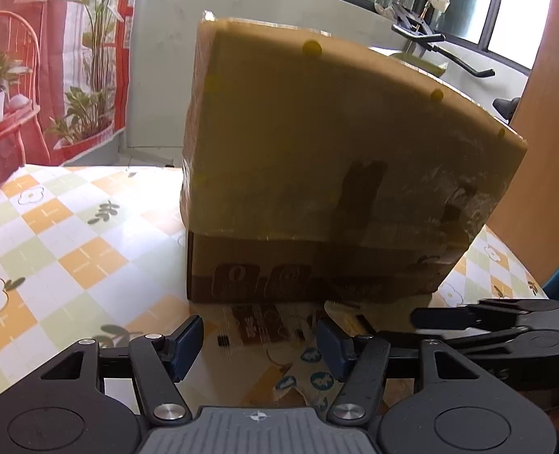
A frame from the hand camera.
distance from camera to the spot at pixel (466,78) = 116.9 centimeters.
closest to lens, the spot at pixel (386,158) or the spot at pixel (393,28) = The spot at pixel (386,158).
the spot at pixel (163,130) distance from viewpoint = 150.6 centimeters.
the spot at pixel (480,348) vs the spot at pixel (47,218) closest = The spot at pixel (480,348).
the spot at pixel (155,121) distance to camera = 146.1 centimeters.
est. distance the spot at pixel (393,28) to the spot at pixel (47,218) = 133.1 centimeters.
